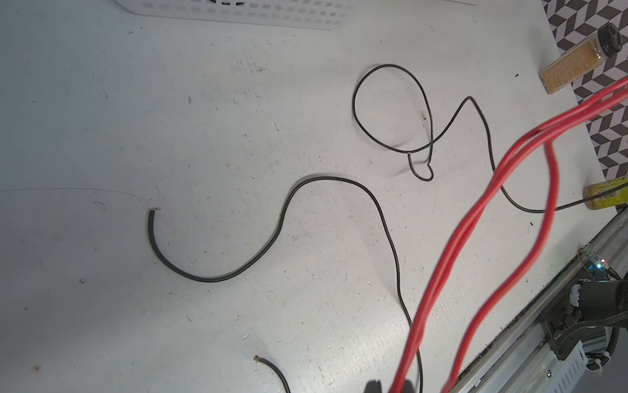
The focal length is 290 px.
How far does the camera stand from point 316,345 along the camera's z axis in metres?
0.253

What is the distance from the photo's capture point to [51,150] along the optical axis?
0.250 metres

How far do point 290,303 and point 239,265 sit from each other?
54 millimetres

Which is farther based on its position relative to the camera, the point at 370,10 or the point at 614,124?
the point at 614,124

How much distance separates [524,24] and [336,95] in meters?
0.456

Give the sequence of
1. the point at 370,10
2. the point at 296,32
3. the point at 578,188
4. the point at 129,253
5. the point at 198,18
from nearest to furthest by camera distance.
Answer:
the point at 129,253, the point at 198,18, the point at 296,32, the point at 370,10, the point at 578,188

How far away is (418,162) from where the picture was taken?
34.4 cm

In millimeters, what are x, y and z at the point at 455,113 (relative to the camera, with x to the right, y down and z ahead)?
(200, -110, 384)

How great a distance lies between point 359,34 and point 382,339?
33.0 cm

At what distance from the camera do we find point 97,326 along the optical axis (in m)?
0.224

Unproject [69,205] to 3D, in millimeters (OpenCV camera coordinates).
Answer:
(-162, 9, 242)

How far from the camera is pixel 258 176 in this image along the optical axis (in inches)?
11.21

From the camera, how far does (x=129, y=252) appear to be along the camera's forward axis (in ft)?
0.795

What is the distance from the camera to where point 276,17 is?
30.3 centimetres

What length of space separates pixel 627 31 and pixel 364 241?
0.620 m

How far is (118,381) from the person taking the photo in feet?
0.708

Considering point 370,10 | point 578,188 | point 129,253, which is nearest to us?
point 129,253

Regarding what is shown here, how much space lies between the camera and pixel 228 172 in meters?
0.279

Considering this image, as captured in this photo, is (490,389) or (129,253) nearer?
(129,253)

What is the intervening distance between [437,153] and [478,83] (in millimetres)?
156

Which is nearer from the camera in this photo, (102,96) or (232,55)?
(102,96)

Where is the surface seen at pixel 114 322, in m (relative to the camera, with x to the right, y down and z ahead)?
(-0.134, 0.084, 0.227)

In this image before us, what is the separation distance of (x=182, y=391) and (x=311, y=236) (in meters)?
0.148
